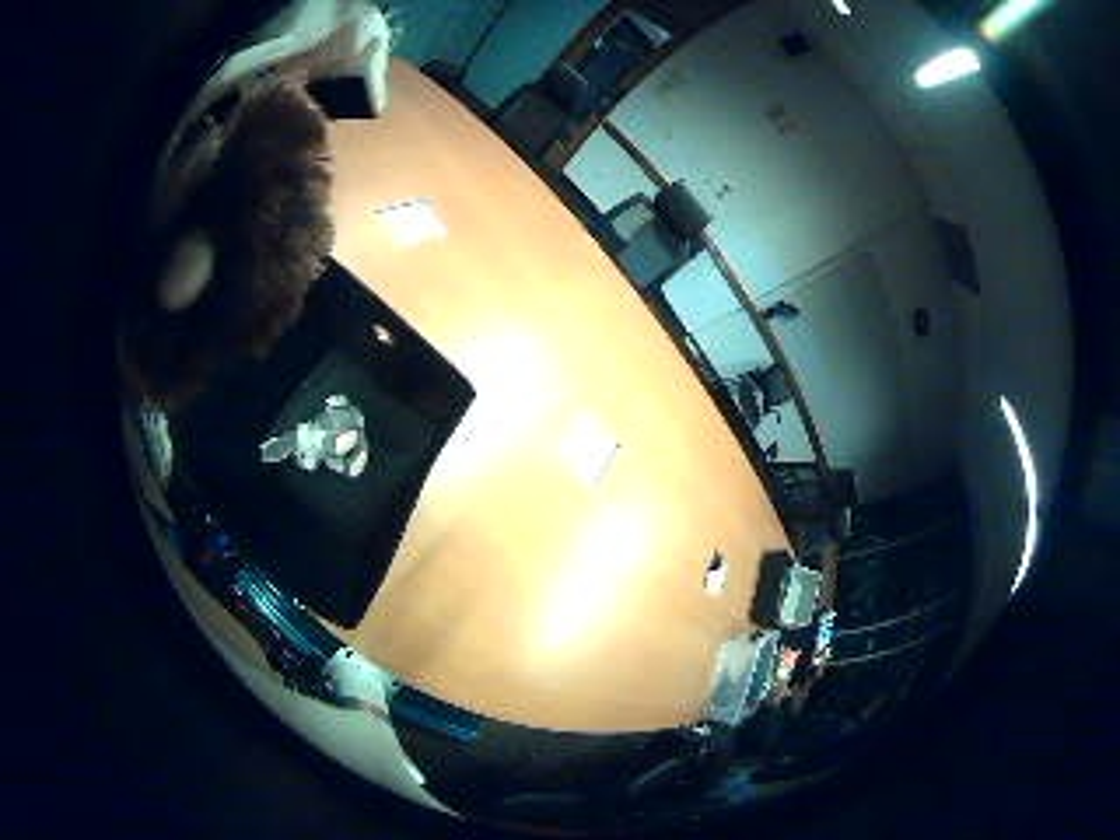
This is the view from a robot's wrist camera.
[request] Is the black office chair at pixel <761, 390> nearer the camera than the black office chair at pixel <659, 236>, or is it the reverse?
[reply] black office chair at pixel <659, 236>
